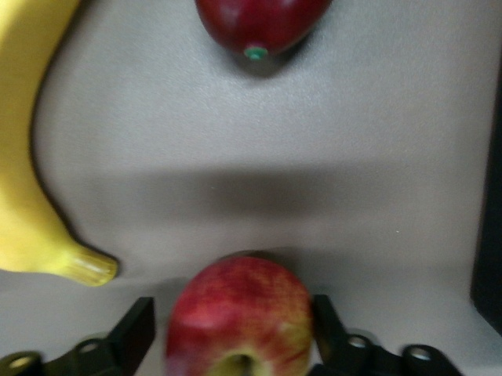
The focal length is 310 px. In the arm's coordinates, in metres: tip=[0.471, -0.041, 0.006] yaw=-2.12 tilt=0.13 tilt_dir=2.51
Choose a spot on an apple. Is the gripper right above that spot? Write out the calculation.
Apple: pixel (238, 317)
Where the gripper would land: (234, 306)
Offset right in the picture ≈ 0.005 m
Offset up in the picture ≈ 0.023 m (measured in the arm's xy plane; from this camera angle, the point appears below the landing spot)
Picture right, in the arm's axes = (cos(yaw), sin(yaw)) = (cos(-2.12), sin(-2.12)) = (-0.522, -0.853)
Picture up, in the arm's axes = (-sin(yaw), cos(yaw)) = (0.853, -0.522)
Move = offset right * picture right + offset up * picture up = 0.005 * (-0.522, -0.853) + 0.023 * (0.853, -0.522) = (0.017, -0.016) m
Target = tip + move = (0.471, -0.041) + (0.017, -0.016) = (0.488, -0.057) m
Distance to move = sqrt(0.017^2 + (-0.016)^2) = 0.023 m
Lined up (within 0.02 m)? 0.023 >= 0.02, so no
